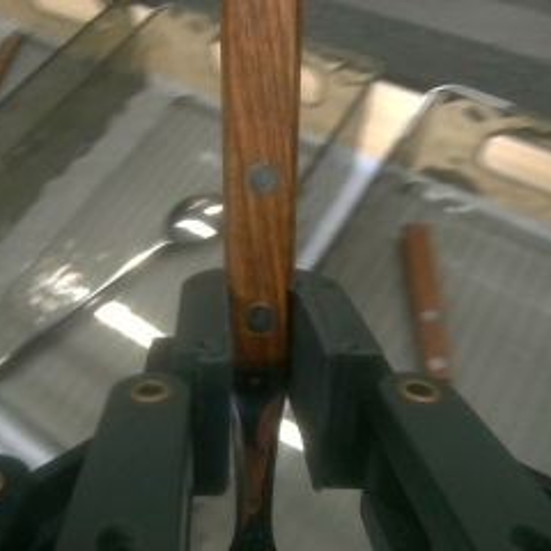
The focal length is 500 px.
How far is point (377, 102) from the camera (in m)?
0.322
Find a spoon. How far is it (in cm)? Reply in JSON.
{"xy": [193, 219], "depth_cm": 33.0}
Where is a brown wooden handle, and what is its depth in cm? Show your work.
Position in the image: (251, 118)
Edge pixels: (226, 184), (295, 184)
Size in pixels = 295 - 226 = 69 px
Actual size ≈ 1.1 cm
Depth = focal length * actual size / size in pixels = 500 * 1.1 / 69 = 8.0 cm
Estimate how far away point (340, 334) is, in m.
0.073
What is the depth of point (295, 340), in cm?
8.3
